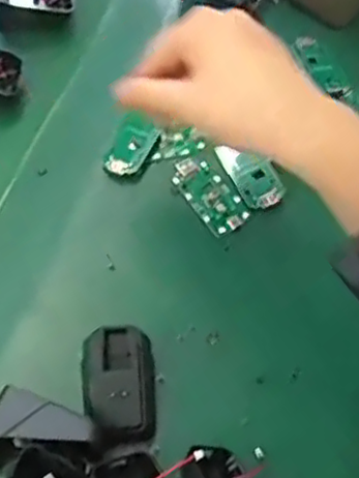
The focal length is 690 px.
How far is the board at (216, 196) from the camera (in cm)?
49.1
